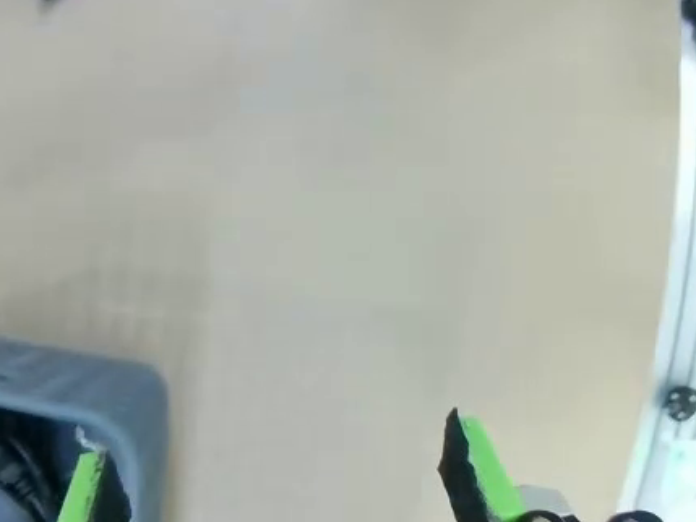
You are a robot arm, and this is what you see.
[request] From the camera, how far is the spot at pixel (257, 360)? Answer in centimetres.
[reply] Approximately 32.9 cm.
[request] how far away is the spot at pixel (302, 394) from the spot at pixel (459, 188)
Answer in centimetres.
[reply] Approximately 15.1 cm.
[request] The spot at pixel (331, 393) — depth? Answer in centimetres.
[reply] Approximately 33.6 cm.
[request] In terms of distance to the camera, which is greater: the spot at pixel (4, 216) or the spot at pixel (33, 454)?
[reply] The spot at pixel (4, 216).
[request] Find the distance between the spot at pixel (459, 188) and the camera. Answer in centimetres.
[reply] Approximately 34.0 cm.
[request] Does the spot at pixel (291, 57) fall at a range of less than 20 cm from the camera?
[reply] Nope.
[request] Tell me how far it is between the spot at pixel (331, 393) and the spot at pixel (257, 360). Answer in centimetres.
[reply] Approximately 4.7 cm.
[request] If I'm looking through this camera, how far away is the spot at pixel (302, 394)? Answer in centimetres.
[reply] Approximately 33.4 cm.
